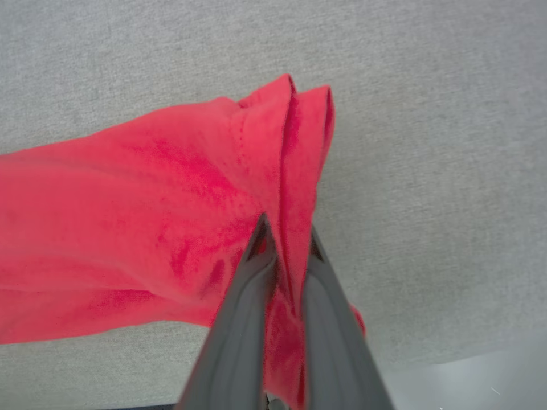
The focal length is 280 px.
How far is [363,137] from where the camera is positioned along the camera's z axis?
0.174m

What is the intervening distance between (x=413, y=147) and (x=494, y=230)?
74mm

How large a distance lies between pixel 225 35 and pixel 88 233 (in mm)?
154

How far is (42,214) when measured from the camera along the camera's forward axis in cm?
18.3

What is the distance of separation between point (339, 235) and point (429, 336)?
0.288 ft

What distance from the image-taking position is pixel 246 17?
181 mm

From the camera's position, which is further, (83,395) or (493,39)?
(83,395)

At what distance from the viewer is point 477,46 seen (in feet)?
0.563

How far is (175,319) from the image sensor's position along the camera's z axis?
18.4cm

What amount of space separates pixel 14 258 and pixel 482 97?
12.70 inches

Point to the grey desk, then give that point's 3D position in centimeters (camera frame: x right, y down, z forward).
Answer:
(458, 143), at (11.6, -3.9, 17.1)

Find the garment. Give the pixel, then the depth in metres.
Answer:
(116, 227), 0.175 metres

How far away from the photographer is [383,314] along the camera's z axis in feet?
0.576

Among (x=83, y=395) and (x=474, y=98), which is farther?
(x=83, y=395)

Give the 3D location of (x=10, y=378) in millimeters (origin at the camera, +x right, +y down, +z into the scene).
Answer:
(-197, 130, 203)

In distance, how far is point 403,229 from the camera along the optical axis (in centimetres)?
17.4

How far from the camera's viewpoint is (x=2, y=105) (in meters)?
0.193

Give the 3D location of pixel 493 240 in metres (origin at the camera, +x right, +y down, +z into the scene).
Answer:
(0.139, 0.022, 0.171)
